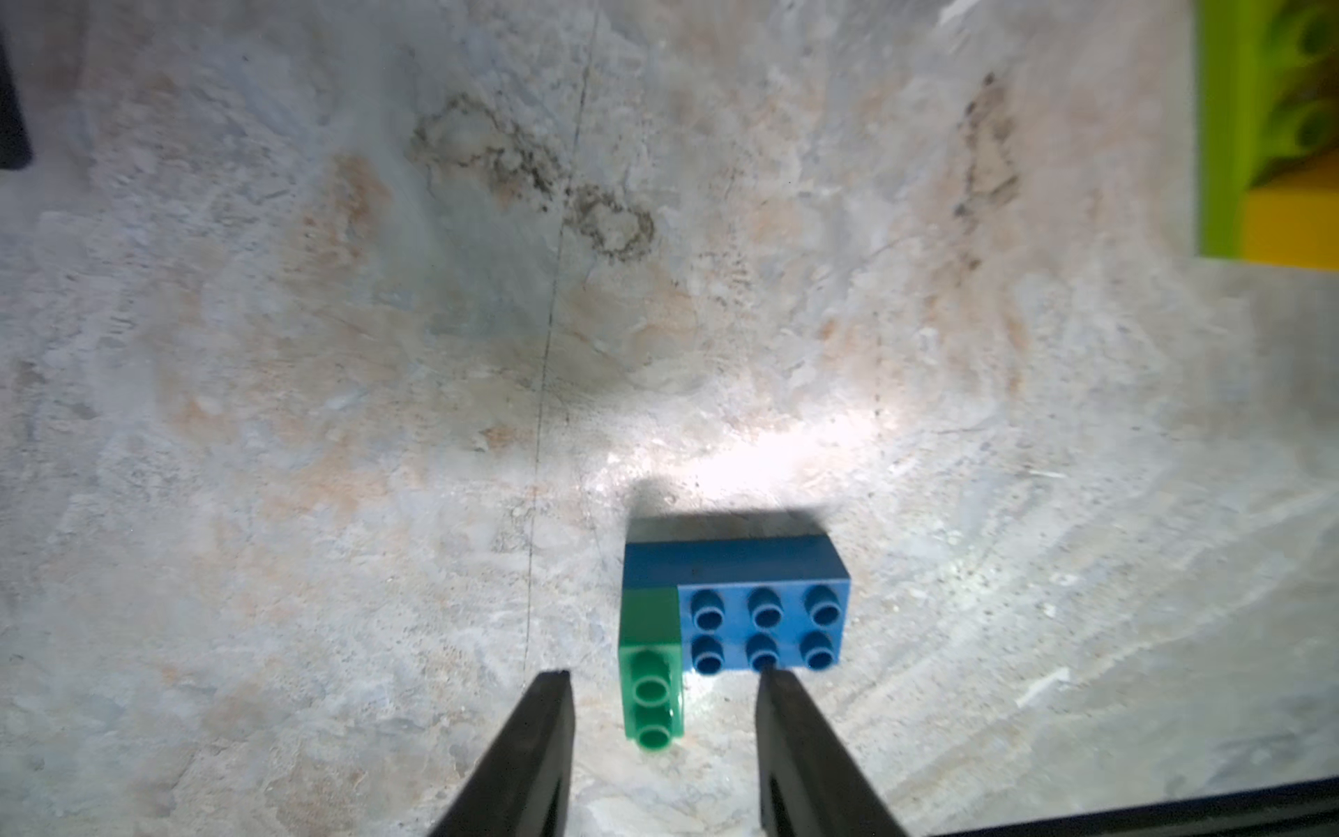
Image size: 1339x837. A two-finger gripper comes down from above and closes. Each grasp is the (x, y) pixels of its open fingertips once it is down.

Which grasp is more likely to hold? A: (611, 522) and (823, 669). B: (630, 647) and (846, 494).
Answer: A

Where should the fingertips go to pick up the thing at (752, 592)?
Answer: [[693, 674], [729, 529]]

